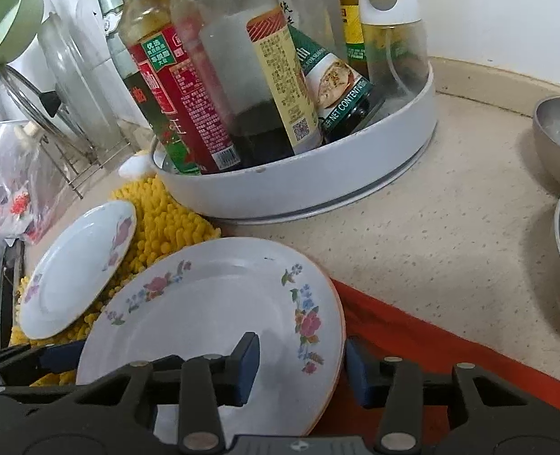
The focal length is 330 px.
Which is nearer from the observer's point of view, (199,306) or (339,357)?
(339,357)

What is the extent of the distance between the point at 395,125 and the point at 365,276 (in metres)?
0.112

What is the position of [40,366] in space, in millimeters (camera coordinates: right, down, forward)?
(-157, 84, 162)

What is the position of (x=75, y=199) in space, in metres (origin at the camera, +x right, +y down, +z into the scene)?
(-0.344, -0.056, 0.491)

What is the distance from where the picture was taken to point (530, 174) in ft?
0.711

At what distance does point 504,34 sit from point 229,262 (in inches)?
13.74

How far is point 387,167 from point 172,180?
17.2cm

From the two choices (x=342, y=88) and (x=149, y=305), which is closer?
(x=149, y=305)

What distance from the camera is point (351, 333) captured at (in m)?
0.171

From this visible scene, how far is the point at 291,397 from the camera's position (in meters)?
0.125

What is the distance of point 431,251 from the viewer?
200mm

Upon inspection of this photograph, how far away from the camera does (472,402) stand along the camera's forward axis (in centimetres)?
6.0

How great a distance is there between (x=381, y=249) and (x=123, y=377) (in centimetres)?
17.9

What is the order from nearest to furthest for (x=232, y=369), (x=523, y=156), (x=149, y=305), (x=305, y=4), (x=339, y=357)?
(x=232, y=369) → (x=339, y=357) → (x=149, y=305) → (x=523, y=156) → (x=305, y=4)

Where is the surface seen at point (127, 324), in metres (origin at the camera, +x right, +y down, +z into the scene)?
(-0.095, 0.058, 0.186)

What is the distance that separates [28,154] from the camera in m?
0.417

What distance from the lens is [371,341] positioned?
0.535ft

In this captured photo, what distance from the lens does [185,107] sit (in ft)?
0.762

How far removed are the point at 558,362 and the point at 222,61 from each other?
0.259 meters

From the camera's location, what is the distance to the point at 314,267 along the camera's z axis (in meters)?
0.159

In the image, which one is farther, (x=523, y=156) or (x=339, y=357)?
(x=523, y=156)

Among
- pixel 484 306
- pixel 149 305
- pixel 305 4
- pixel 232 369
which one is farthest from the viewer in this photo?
pixel 305 4

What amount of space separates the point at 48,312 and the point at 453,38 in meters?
0.519
